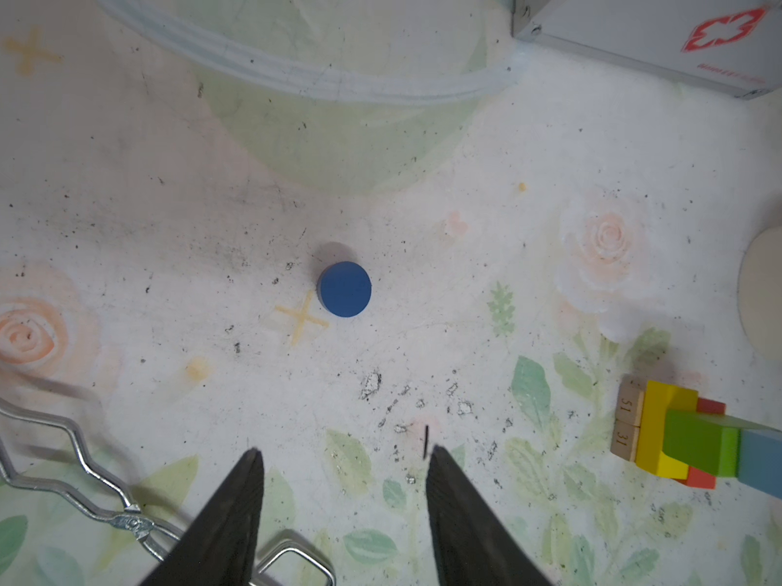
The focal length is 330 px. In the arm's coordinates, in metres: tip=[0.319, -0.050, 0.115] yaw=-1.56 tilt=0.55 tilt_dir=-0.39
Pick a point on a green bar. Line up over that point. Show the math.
Green bar: pixel (702, 436)
Spot straight below the gripper: (302, 380)
Offset right in the picture: about 0.250 m
Offset up in the picture: about -0.039 m
Picture right, in the arm's axes = (cos(yaw), sin(yaw)) = (cos(-1.56), sin(-1.56)) = (0.011, -1.000)
Picture up, in the arm's axes = (-sin(yaw), cos(yaw)) = (1.000, 0.011)
Move = offset right * picture right + offset up * picture up = 0.250 * (0.011, -1.000) + (-0.039) * (1.000, 0.011) = (-0.036, -0.250) m
Target = tip + move = (0.319, -0.050) + (-0.036, -0.250) = (0.283, -0.300) m
Distance to move = sqrt((-0.036)^2 + (-0.250)^2) = 0.253 m
Already lined up (within 0.02 m)? 0.253 >= 0.02, so no
